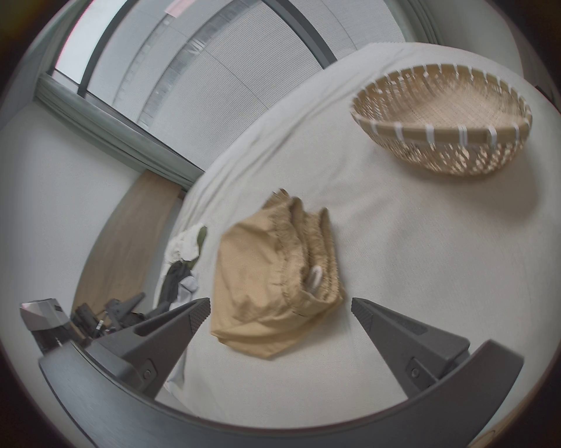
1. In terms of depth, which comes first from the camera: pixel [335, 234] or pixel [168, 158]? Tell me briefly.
Pixel [335, 234] is closer to the camera.
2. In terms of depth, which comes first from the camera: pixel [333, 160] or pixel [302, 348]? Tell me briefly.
Pixel [302, 348] is closer to the camera.
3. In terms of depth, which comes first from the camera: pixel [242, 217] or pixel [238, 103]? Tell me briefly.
Pixel [242, 217] is closer to the camera.
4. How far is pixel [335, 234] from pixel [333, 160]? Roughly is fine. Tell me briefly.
About 6 in, straight-line.
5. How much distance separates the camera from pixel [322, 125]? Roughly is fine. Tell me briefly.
Close to 14 in.
